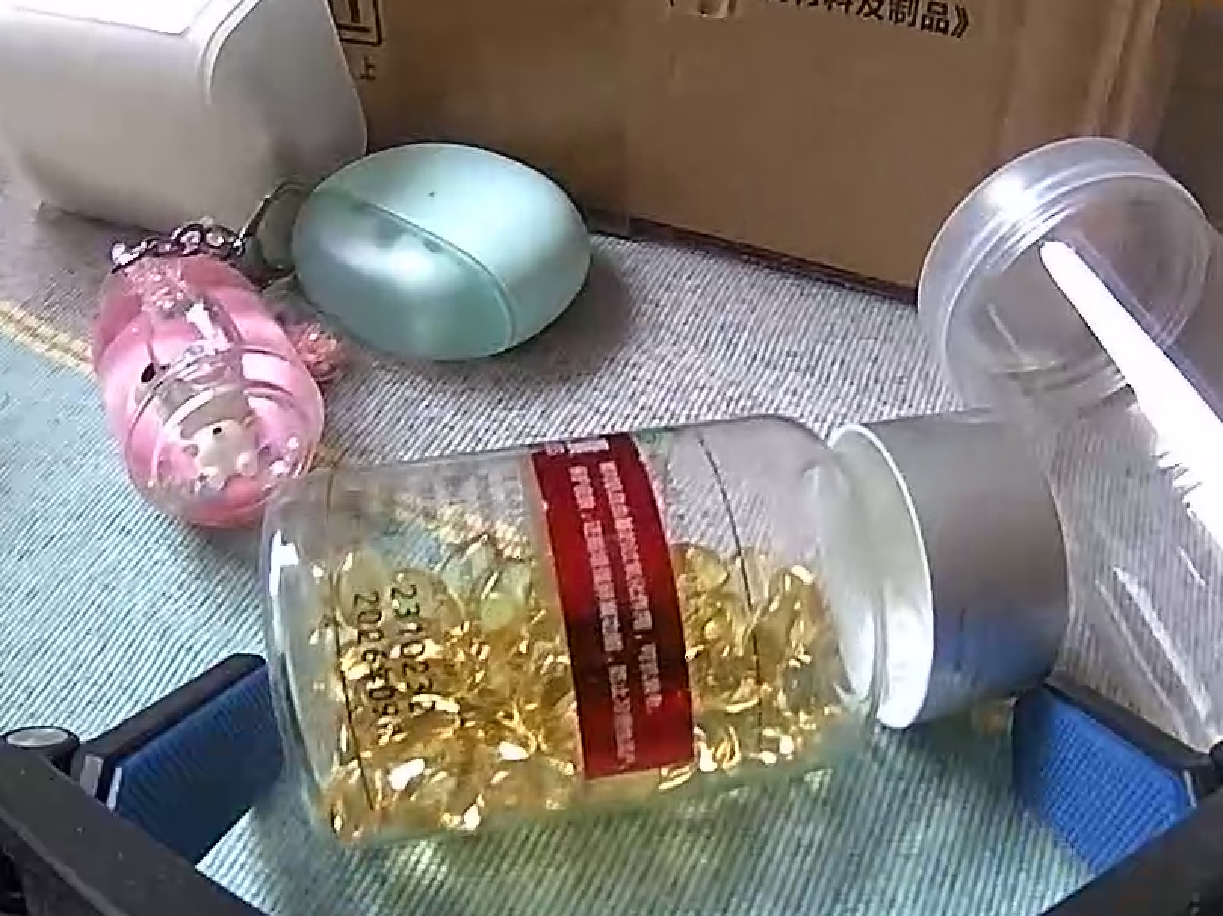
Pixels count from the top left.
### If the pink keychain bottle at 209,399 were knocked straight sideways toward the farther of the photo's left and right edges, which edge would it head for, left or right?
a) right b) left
a

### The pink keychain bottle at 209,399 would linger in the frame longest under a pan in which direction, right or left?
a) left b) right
a

